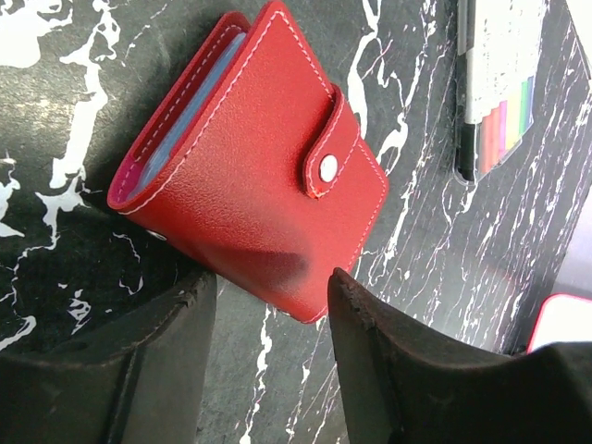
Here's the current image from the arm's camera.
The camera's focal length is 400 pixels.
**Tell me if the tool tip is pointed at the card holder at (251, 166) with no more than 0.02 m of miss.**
no

